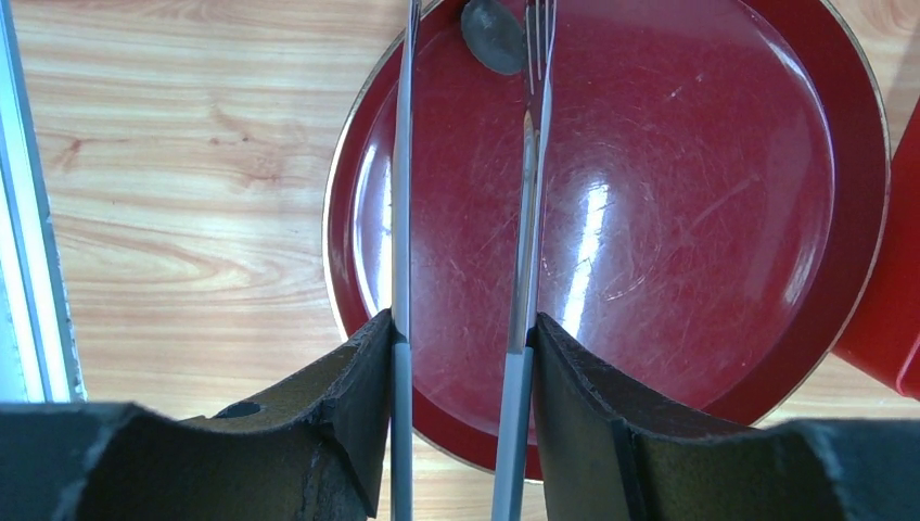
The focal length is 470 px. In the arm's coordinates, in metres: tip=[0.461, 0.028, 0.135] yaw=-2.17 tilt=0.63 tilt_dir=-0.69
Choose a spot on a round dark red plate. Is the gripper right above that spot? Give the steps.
Round dark red plate: pixel (673, 217)
Going straight down, the gripper lands at: (449, 242)
Offset right in the picture ≈ 0.127 m
Offset up in the picture ≈ 0.016 m
Picture right, in the arm's axes = (cos(yaw), sin(yaw)) = (cos(-2.17), sin(-2.17)) = (-0.564, -0.826)
Picture up, in the arm's axes = (-sin(yaw), cos(yaw)) = (0.826, -0.564)
Move = offset right × picture right + offset up × picture up = 0.127 × (-0.564, -0.826) + 0.016 × (0.826, -0.564) = (-0.058, -0.114) m
New position = tip + move = (0.461, 0.028) + (-0.058, -0.114) = (0.403, -0.086) m
Length of the move = √((-0.058)² + (-0.114)²) = 0.128 m
Lined up (within 0.02 m)? 0.128 ≥ 0.02, so no
